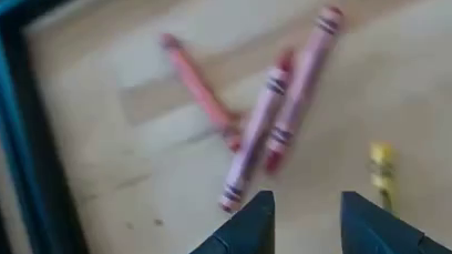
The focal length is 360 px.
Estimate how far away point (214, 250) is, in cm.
6.8
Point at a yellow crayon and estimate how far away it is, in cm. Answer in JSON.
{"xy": [382, 154], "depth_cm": 17.8}
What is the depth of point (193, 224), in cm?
20.1
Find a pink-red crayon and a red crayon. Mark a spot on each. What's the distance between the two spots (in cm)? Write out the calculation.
Pink-red crayon: at (321, 40), depth ≈ 18.9 cm
Red crayon: at (221, 115), depth ≈ 19.9 cm
Offset in the image plane ≈ 6.7 cm
Depth offset = 19.9 − 18.9 = 1.0 cm
Total distance = √(offset in the image plane² + depth offset²) = √(6.7² + 1.0²) = 6.8 cm
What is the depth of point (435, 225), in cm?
17.3
